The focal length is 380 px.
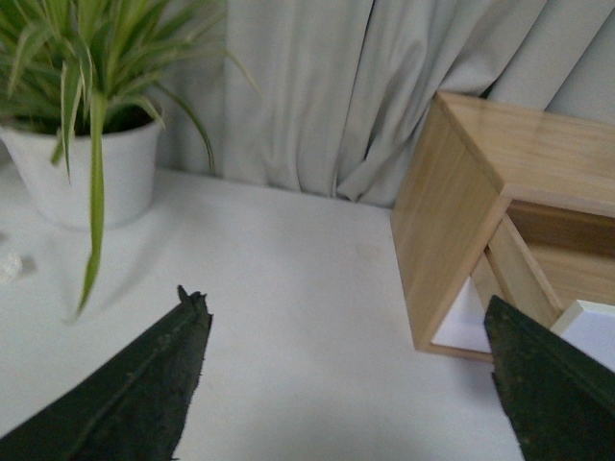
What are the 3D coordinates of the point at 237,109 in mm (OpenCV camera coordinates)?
(-99, -182, 547)

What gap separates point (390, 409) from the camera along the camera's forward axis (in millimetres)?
357

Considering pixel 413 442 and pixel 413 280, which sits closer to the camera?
pixel 413 442

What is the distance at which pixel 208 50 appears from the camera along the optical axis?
0.49m

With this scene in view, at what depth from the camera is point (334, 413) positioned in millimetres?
346

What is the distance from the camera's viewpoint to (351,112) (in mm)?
524

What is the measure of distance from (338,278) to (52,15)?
15.92 inches

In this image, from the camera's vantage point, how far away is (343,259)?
1.715ft

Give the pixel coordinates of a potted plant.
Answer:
[82,173]

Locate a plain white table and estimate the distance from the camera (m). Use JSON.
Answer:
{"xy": [307, 318], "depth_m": 0.429}

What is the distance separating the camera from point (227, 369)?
36.1 cm

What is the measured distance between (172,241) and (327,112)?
27.3cm

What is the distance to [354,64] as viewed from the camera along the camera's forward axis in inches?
18.77

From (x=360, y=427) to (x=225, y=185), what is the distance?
1.363ft

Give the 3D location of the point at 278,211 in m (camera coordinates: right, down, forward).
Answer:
(-0.044, -0.037, 0.585)

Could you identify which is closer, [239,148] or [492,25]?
[492,25]

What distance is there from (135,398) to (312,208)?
55.2 centimetres

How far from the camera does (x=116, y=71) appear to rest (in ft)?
1.26

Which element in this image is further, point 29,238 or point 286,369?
point 29,238
